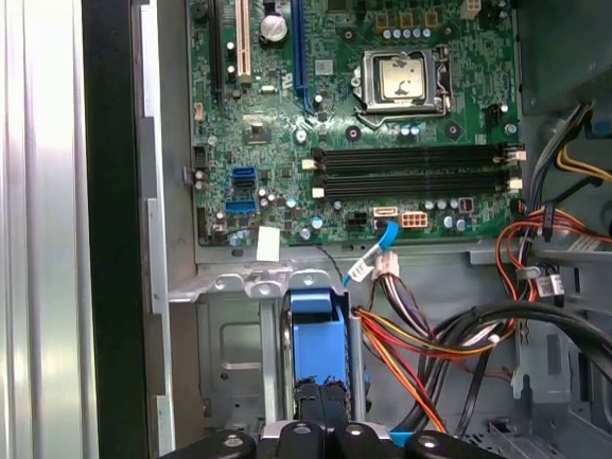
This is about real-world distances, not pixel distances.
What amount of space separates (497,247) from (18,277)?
365 millimetres

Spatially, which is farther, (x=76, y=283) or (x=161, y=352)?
(x=76, y=283)

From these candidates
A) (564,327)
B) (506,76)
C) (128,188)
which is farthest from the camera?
(506,76)

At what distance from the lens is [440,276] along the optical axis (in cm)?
32.3

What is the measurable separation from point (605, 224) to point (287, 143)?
25.0 cm

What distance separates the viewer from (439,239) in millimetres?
317

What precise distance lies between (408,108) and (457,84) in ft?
0.140

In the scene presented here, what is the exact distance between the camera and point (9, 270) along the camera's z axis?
32.0 centimetres

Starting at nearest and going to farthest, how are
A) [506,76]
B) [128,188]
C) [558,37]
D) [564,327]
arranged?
[128,188], [564,327], [558,37], [506,76]

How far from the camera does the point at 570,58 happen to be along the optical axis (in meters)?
0.273

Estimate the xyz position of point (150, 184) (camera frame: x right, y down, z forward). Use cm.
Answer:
(-6.0, -1.7, 16.0)

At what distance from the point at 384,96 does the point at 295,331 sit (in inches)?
8.16

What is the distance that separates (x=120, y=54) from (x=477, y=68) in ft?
0.862

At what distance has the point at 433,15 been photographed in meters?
0.314

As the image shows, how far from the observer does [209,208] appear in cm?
30.8

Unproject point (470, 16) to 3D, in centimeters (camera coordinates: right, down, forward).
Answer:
(12.2, -15.9, 31.5)

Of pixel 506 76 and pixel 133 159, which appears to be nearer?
pixel 133 159

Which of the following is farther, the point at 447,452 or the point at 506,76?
the point at 506,76

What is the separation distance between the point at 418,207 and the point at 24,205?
30.6 centimetres

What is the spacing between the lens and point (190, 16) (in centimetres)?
31.2

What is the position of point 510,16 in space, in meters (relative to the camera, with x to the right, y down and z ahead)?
(0.155, -0.161, 0.322)

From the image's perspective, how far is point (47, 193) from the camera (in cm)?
32.4

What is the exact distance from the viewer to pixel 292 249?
315mm
